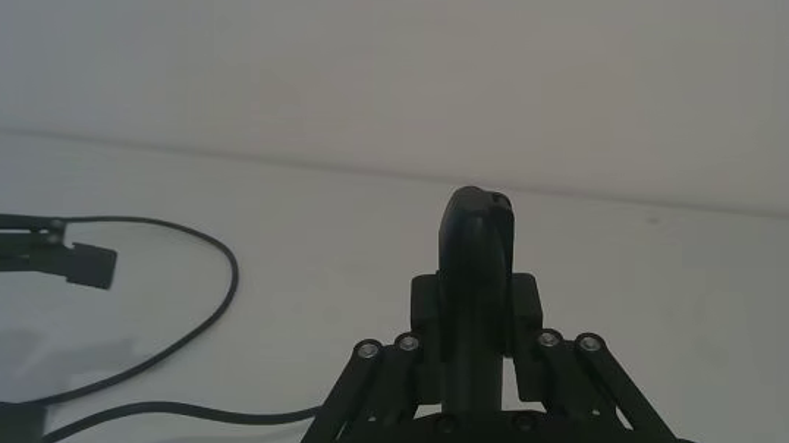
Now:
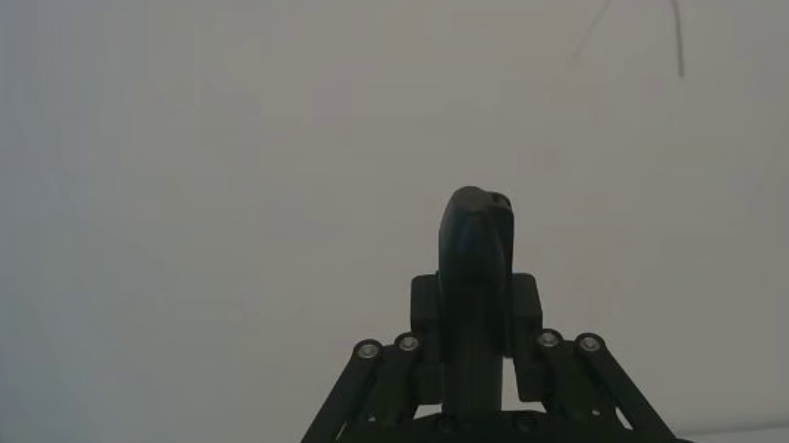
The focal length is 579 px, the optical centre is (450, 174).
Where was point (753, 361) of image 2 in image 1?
[669, 147]
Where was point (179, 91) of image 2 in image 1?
out of view
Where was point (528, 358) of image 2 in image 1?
on the gripper
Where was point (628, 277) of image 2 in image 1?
[593, 39]
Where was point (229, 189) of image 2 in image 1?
out of view
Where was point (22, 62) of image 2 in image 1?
out of view
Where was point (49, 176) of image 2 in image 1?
out of view
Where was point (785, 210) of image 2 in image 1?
[755, 11]
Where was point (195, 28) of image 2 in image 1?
out of view
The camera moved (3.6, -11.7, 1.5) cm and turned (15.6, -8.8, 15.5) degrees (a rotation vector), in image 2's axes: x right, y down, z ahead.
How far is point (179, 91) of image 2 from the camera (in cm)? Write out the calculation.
Match in image 1: out of view, so can't triangulate
Estimated depth ≈ 45.9 cm
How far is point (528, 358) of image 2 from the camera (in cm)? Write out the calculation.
Match in image 1: it moves with the camera, so can't triangulate
Estimated depth ≈ 14.9 cm
